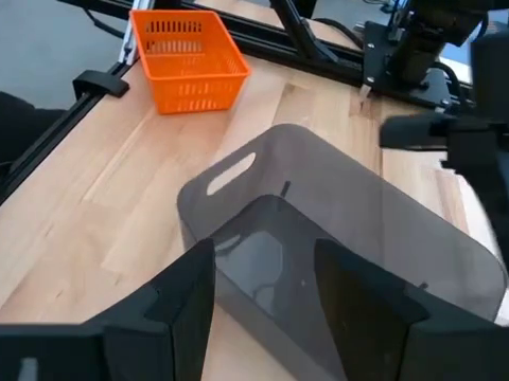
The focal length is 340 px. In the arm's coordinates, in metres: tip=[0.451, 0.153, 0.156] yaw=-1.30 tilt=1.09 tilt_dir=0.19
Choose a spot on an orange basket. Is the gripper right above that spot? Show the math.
Orange basket: pixel (195, 68)
Where the gripper would land: below the picture
Gap right in the picture ≈ -0.044 m
Gap up in the picture ≈ 0.375 m
Picture right, in the arm's axes = (cos(yaw), sin(yaw)) = (cos(-1.30), sin(-1.30)) = (0.267, -0.964)
Picture up, in the arm's axes = (-sin(yaw), cos(yaw)) = (0.964, 0.267)
Move = gap right · picture right + gap up · picture up = -0.044 · (0.267, -0.964) + 0.375 · (0.964, 0.267) = (0.350, 0.143) m
Target = tip + move = (0.451, 0.153) + (0.350, 0.143) = (0.801, 0.296) m
Length of the move = √(0.350² + 0.143²) = 0.378 m
Lined up (within 0.02 m)? 0.378 ≥ 0.02, so no
